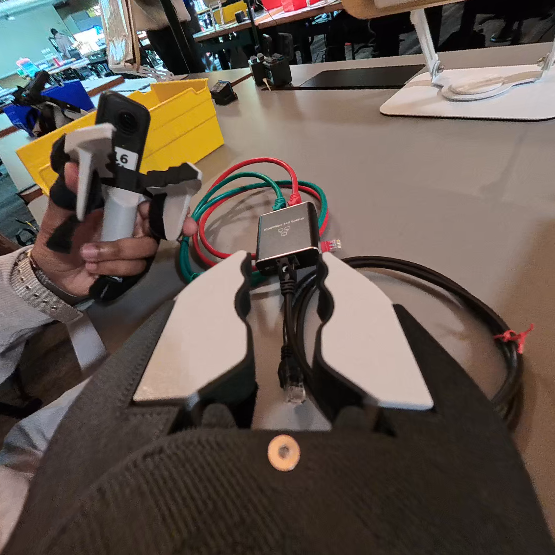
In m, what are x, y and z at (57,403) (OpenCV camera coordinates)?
(-0.273, 0.156, 0.345)

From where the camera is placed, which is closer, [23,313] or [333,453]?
[333,453]

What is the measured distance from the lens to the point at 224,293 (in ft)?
0.325

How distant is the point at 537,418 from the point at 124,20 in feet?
4.493

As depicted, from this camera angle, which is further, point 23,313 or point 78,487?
point 23,313

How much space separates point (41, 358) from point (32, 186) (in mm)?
1105

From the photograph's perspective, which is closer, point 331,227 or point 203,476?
point 203,476

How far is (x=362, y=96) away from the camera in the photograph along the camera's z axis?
0.473 metres

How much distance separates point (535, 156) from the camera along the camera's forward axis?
25.6 cm

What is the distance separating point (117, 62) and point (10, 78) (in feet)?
17.034

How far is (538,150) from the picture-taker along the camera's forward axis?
26.0 cm

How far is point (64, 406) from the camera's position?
1.071ft

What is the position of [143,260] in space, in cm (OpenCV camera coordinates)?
(-13.0, -1.8, 26.3)

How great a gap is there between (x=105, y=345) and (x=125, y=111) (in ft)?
0.758

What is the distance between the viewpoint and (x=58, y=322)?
1.510 meters

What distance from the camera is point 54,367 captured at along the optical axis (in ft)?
4.214

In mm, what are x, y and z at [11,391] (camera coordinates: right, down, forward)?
(-1169, 500, 1222)

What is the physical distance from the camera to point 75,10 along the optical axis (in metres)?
4.526

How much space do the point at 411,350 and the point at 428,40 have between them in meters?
0.487

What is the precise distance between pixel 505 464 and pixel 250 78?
0.993m

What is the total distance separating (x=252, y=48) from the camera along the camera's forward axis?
89.38 inches
